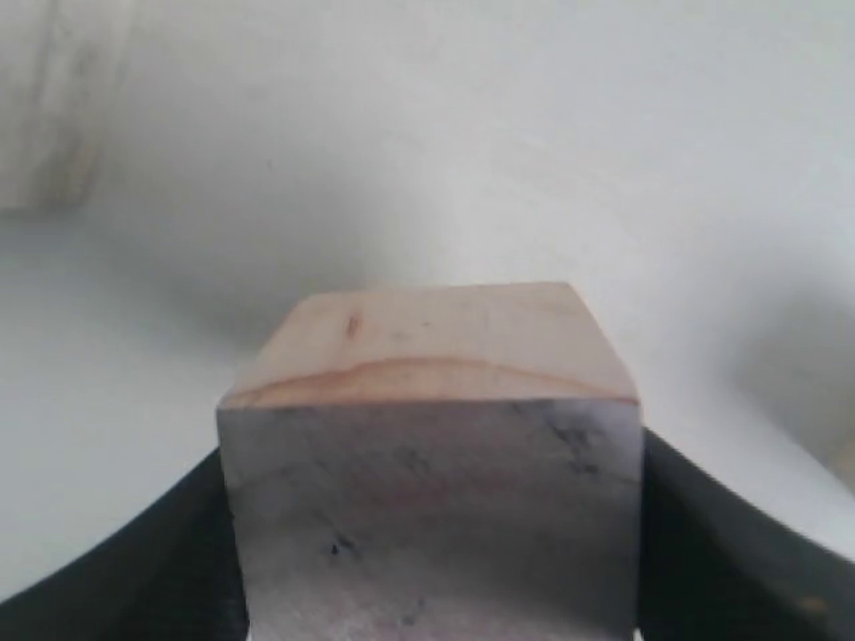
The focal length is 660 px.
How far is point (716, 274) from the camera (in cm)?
18.6
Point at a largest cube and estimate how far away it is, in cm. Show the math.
Location: (432, 446)
Opposite edges: (223, 462), (640, 462)
Span in the image = 640 - 223 = 417 px
True span ≈ 5.6 cm
Depth = focal length · true span / span in the image = 660 · 5.6 / 417 = 8.9 cm
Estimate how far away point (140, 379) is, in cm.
20.6
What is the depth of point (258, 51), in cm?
17.8
